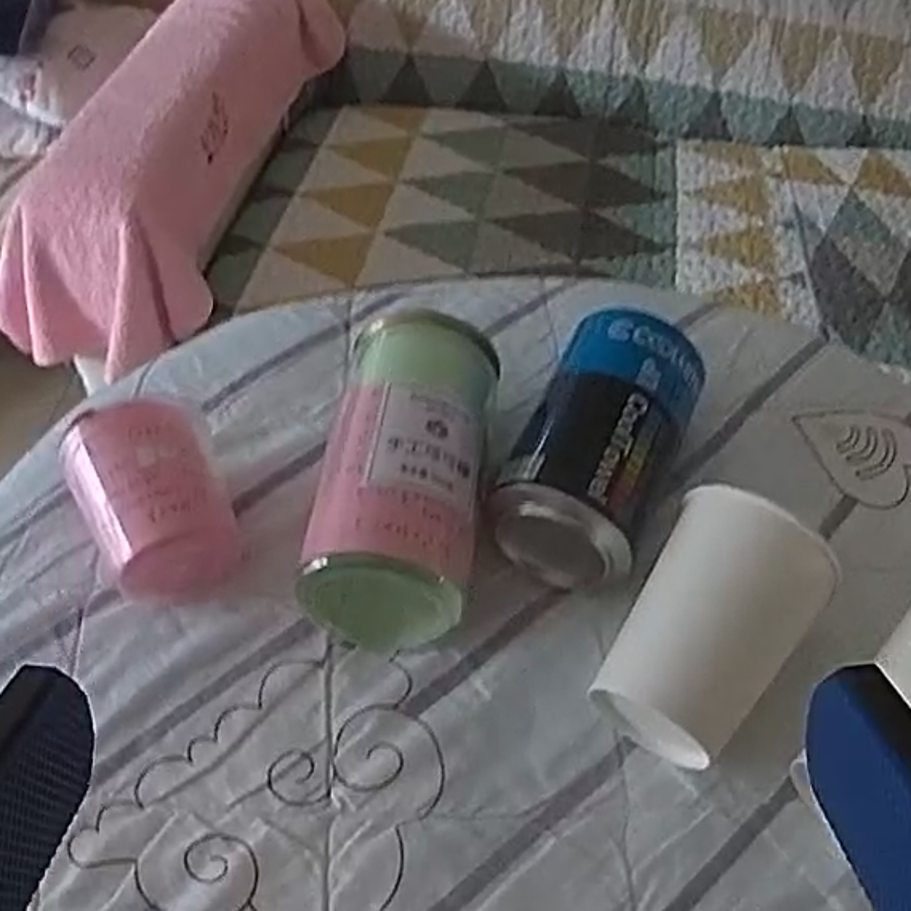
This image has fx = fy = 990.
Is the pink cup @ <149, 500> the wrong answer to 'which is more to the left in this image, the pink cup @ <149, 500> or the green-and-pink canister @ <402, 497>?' no
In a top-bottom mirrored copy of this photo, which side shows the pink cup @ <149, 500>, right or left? left
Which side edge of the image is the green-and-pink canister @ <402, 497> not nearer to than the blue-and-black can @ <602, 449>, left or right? right
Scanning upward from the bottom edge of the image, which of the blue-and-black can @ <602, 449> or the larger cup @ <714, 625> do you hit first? the larger cup
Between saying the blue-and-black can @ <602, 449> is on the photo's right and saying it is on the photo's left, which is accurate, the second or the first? the first
